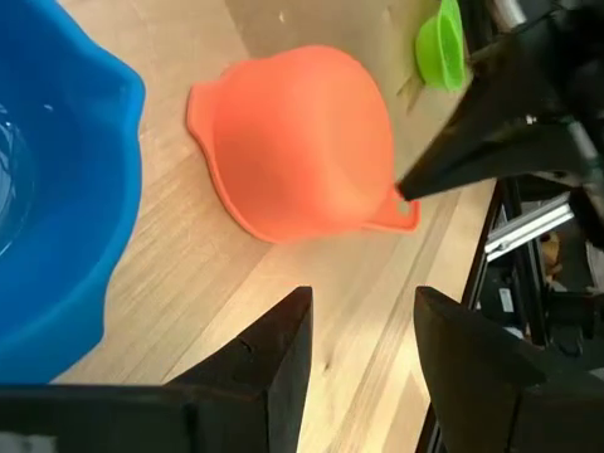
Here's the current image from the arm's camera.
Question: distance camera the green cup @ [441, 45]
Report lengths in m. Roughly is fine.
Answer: 0.27 meters

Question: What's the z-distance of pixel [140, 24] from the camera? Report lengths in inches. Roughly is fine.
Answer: 5 inches

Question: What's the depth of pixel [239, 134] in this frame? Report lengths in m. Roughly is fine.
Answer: 0.13 meters

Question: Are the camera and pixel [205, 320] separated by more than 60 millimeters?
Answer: yes

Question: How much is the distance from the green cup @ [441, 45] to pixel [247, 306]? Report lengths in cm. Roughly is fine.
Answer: 23 centimeters

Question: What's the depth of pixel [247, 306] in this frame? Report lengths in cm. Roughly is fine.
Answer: 15 centimeters

